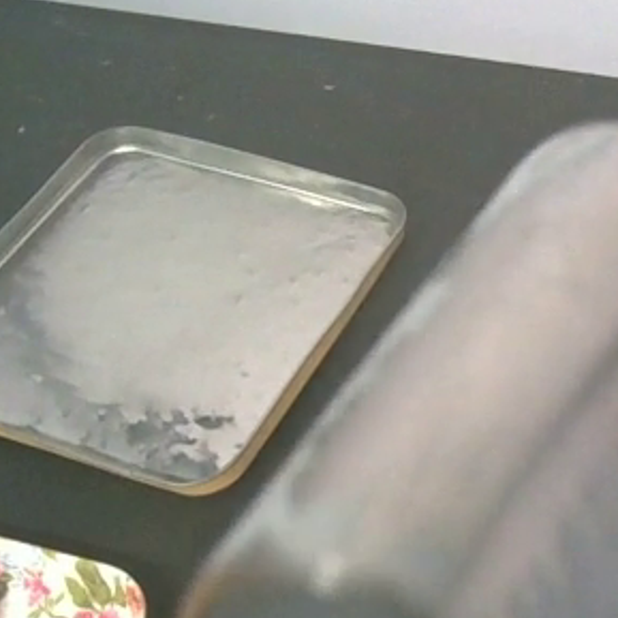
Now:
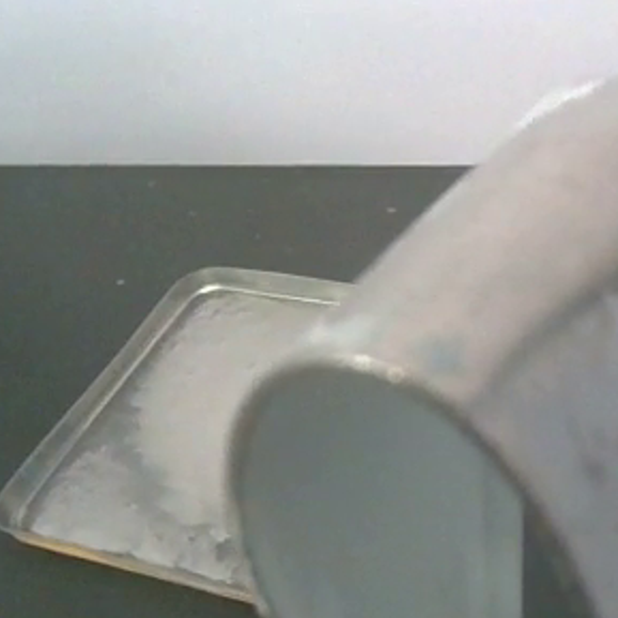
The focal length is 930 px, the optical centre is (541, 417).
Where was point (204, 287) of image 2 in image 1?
[118, 147]
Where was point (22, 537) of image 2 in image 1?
out of view
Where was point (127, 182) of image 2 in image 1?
[29, 18]
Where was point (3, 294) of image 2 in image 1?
out of view
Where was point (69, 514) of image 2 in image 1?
out of view
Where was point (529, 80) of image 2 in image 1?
out of view
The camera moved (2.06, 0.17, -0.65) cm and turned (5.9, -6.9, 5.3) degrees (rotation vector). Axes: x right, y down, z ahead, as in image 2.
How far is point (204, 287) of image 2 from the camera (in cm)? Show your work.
In image 1: (118, 147)
Lens distortion: small
With the camera's turn undone = (118, 147) rotated by (-5.9, 6.9, -5.3) degrees = (237, 290)
Shift in x = 237 - 204 = 33 px
Pixels from centre = 237 - 541 = -304 px
Depth = (focal length * move right - pixels from centre * move ahead) / shift = (930 * 2.06 - (-304) * (-0.65)) / 33 = (1915.8 - 197.6) / 33 = 1718.2 / 33 = 52.1 cm
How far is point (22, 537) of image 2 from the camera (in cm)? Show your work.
In image 1: out of view, so can't triangulate
Depth ≈ 42.4 cm
